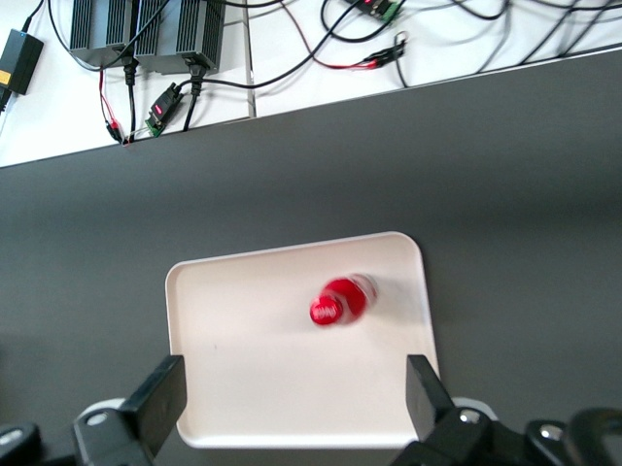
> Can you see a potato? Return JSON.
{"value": false}
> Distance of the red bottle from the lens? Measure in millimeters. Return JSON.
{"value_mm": 348}
